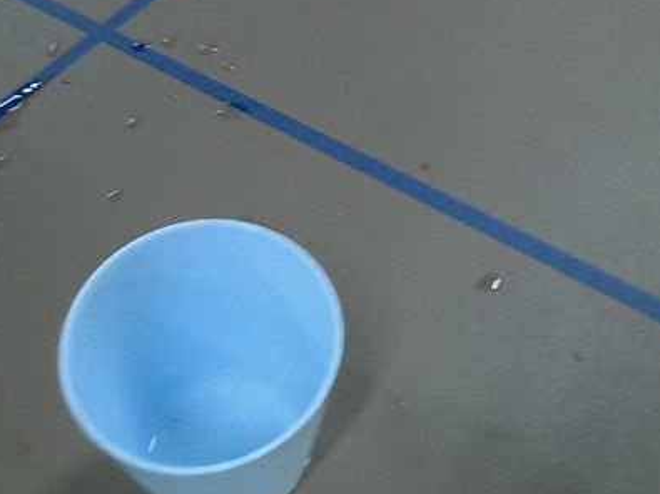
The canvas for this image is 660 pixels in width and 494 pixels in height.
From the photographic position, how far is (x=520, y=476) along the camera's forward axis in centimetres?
28.7

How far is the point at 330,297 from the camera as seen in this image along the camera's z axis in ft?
0.807

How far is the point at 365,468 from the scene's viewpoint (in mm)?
291

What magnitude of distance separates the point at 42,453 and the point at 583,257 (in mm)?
237

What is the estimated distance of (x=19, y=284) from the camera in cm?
34.1

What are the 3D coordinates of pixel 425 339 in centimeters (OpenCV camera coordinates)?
(3.9, 3.8, 31.7)

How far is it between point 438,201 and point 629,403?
116 mm

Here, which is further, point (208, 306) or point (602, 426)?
point (602, 426)

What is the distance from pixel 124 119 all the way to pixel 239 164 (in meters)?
0.069

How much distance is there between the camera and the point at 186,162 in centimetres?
37.2

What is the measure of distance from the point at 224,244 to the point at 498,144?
16.8 cm

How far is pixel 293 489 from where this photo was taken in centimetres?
28.7

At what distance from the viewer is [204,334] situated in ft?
0.929

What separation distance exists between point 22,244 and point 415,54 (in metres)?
0.216

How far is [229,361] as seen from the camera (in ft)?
0.963

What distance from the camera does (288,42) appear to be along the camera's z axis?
0.410m

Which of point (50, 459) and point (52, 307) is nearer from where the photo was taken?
point (50, 459)

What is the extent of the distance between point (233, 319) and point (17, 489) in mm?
110

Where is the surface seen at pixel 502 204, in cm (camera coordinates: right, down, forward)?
(7.6, -1.9, 35.0)

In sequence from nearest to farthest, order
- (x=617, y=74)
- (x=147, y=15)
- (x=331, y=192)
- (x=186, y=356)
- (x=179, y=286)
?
(x=179, y=286) < (x=186, y=356) < (x=331, y=192) < (x=617, y=74) < (x=147, y=15)

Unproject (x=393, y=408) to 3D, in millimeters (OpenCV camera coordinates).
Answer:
(25, 63, 303)

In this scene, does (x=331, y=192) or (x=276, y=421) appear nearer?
(x=276, y=421)

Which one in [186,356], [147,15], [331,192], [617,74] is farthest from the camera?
[147,15]
